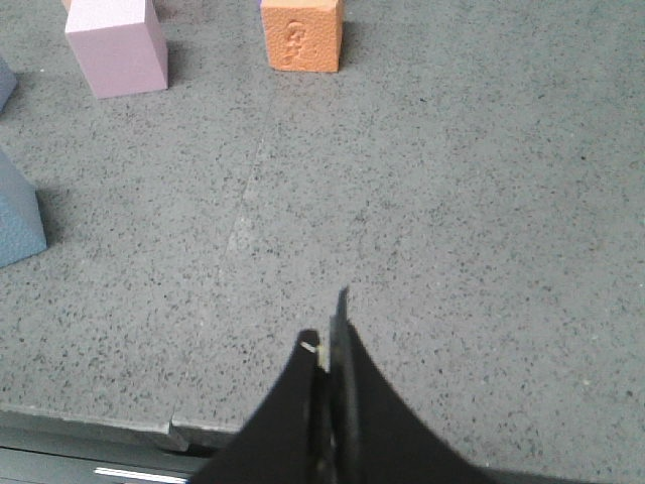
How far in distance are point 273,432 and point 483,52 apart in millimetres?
437

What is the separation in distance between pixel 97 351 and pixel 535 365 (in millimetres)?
243

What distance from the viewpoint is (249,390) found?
26.6cm

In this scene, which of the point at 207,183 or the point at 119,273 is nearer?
the point at 119,273

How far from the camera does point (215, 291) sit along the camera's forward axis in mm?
305

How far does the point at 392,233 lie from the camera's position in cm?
32.5

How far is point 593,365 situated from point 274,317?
0.175 metres

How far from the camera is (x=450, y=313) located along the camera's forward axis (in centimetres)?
28.9

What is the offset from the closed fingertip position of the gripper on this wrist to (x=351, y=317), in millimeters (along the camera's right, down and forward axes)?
(16, 19, 174)

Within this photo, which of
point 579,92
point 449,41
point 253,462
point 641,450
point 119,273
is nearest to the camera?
point 253,462

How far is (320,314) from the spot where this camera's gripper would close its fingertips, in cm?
17.7

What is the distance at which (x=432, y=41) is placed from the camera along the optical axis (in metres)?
0.454

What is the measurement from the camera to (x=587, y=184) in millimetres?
343

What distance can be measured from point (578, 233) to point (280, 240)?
191 millimetres

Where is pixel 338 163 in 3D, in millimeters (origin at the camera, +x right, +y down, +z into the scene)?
(14, -49, 366)

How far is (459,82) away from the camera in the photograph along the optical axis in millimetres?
417

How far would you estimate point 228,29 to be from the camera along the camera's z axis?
48.0 centimetres

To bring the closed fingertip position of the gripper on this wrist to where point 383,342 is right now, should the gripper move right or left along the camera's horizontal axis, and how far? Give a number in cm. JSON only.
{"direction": "right", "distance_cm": 3.3}

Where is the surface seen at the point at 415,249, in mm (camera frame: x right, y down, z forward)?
(62, 12, 317)

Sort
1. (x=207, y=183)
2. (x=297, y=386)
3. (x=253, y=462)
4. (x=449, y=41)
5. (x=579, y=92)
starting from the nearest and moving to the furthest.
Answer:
(x=253, y=462), (x=297, y=386), (x=207, y=183), (x=579, y=92), (x=449, y=41)

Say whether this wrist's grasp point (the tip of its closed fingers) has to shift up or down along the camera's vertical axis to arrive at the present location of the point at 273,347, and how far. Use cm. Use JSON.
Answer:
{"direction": "down", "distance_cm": 3.4}

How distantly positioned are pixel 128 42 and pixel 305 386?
379 mm

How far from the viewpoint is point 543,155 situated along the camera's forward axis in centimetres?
36.1

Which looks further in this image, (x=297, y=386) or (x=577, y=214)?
(x=577, y=214)

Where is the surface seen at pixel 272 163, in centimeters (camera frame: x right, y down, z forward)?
(-3.5, -4.9, 36.9)

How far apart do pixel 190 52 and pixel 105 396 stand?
1.039 feet

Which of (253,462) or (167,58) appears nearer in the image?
(253,462)
